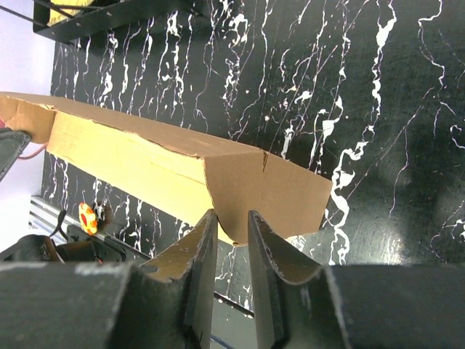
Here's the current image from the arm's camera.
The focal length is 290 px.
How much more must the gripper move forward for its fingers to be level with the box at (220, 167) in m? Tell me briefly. Something like 0.015 m.
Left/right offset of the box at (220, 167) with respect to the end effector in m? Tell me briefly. Should be 0.006 m to the left.
